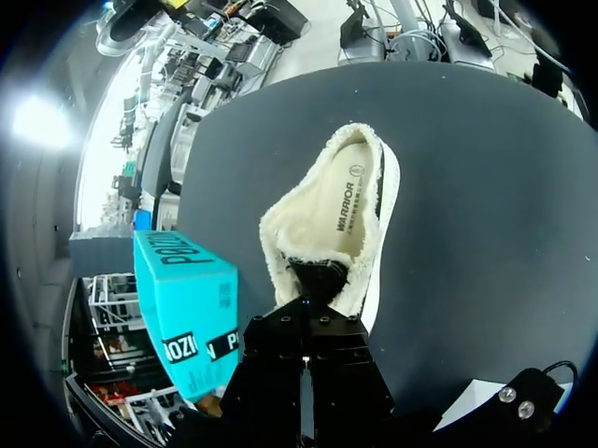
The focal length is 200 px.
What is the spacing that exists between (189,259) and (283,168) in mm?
237

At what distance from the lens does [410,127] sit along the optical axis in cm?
17.7

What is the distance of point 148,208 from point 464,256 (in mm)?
1629

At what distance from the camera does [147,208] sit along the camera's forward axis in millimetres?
1130

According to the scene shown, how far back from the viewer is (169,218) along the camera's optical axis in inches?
54.36

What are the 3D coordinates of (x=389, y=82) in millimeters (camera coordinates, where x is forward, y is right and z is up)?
(187, 111, 192)

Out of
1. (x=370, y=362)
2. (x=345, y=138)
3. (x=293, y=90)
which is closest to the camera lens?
(x=370, y=362)

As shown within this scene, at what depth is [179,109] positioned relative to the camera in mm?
863

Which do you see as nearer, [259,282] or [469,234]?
[469,234]

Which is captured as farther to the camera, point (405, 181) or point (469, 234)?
point (405, 181)

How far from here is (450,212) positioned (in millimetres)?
155

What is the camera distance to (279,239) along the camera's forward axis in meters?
0.148

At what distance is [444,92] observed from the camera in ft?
0.481

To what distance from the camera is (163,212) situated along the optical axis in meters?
1.028

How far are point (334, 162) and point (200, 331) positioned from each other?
1.088 ft

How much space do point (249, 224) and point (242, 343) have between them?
0.817 ft

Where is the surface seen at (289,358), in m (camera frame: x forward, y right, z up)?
(0.063, -0.006, -0.049)

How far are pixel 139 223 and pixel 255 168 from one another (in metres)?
1.212

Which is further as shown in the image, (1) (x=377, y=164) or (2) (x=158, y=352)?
(2) (x=158, y=352)

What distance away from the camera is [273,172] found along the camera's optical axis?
296mm

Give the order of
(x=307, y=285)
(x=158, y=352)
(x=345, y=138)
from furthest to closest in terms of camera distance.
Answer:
(x=158, y=352), (x=345, y=138), (x=307, y=285)

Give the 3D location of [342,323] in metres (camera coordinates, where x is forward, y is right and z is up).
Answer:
(0.082, 0.017, -0.043)

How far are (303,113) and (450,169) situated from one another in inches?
8.74
